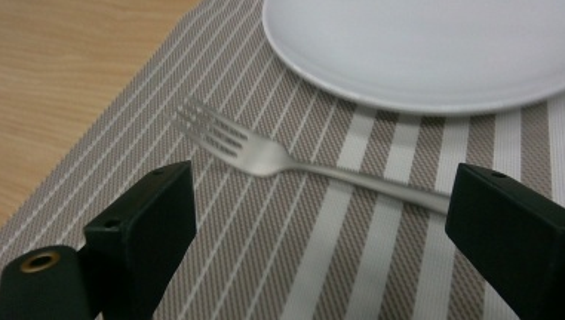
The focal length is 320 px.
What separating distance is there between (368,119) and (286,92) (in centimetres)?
5.1

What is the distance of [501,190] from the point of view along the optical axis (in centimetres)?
7.6

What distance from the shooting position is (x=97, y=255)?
65 mm

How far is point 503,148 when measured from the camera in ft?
0.50

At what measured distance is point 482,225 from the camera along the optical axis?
8.1 centimetres

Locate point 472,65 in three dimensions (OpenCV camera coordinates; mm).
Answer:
(107, -53, 179)

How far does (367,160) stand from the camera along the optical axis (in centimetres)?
16.0

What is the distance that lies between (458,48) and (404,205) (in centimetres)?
10.9

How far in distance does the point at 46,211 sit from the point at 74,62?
12.9 centimetres

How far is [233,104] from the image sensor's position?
0.637 ft

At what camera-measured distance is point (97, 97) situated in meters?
0.22

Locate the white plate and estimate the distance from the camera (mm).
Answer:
(435, 48), 191 mm

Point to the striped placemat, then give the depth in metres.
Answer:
(390, 283), 0.126 metres

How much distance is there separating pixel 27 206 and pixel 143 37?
0.14 m

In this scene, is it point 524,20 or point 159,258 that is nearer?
point 159,258

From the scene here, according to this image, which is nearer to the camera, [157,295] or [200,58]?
[157,295]

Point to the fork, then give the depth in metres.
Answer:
(272,157), 0.166 metres

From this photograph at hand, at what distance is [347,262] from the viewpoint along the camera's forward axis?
0.438ft

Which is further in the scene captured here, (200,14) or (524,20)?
(200,14)

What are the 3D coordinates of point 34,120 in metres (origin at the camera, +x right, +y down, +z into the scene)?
(-0.163, -0.026, 0.214)
